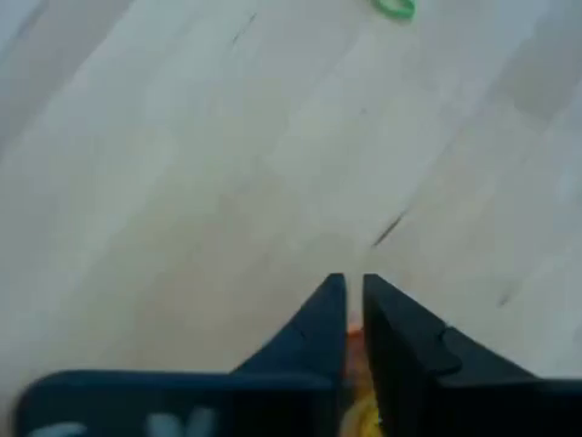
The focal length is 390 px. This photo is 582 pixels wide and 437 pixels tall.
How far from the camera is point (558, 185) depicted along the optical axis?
0.850 feet

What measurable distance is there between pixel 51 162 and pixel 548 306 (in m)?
0.349

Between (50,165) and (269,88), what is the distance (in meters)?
0.159

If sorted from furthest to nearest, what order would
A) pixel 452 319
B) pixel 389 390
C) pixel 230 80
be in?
pixel 230 80, pixel 452 319, pixel 389 390

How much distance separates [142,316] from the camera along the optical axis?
0.260 metres

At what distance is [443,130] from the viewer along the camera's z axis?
0.265m

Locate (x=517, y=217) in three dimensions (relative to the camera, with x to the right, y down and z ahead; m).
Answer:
(0.152, 0.000, 0.258)

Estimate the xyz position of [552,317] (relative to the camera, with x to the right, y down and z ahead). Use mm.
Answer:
(173, 65, 251)

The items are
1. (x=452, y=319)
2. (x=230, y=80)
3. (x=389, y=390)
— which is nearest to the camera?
(x=389, y=390)

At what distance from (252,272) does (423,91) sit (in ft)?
0.558

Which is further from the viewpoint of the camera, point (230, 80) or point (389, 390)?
point (230, 80)

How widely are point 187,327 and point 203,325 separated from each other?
10 millimetres

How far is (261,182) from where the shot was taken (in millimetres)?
266

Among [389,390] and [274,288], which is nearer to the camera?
[389,390]

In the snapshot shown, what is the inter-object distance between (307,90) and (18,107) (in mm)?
200

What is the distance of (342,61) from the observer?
0.892 feet

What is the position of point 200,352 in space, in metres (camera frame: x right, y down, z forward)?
(-0.059, 0.088, 0.257)

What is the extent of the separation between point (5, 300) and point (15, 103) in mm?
134

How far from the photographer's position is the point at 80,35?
11.01 inches

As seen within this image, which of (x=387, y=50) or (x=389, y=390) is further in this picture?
(x=387, y=50)

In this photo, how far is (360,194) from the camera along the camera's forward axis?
263 millimetres

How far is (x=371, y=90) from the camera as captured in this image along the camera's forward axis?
10.61 inches

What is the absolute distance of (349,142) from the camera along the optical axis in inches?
10.49
